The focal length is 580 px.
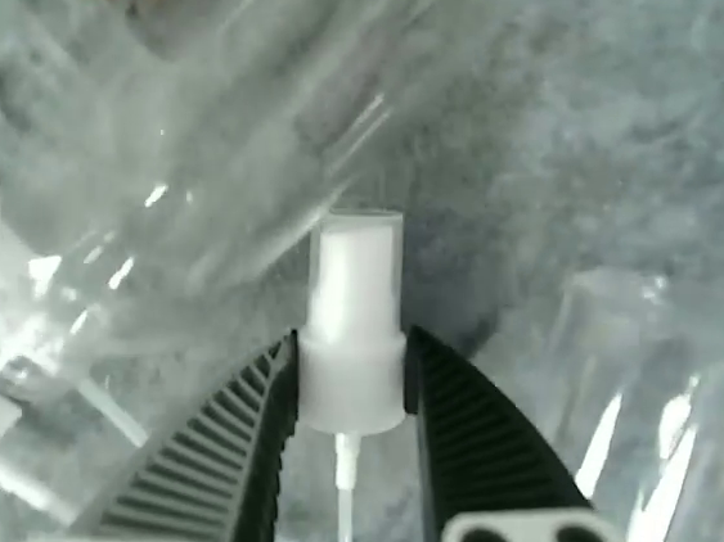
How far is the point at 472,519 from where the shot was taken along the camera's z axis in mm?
73

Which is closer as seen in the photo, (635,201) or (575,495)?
(575,495)

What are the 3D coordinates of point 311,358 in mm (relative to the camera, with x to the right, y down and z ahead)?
(-11, 19, 124)

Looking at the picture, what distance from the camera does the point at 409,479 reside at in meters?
0.153

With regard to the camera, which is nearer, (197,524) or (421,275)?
(197,524)

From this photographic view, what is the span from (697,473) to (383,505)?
0.080 metres

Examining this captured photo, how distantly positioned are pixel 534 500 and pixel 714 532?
3.92 inches

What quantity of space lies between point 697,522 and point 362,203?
11.8 centimetres

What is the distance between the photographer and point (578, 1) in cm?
12.5

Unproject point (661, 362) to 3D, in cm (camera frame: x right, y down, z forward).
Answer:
(7.3, 2.2, 14.0)

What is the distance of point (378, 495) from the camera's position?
0.510ft

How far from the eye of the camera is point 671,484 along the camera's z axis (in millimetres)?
145

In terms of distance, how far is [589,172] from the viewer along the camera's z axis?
0.436ft

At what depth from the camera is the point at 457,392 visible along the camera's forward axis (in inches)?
4.24

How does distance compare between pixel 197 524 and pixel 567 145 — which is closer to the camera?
pixel 197 524

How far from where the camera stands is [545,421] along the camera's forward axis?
0.486 feet

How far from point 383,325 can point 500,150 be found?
1.92 inches

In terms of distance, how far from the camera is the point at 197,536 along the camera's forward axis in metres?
0.077

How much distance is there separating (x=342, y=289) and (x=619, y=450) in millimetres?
85

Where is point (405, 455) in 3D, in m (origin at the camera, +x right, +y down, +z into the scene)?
(0.012, 0.049, 0.151)

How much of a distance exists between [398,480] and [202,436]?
7.3 cm
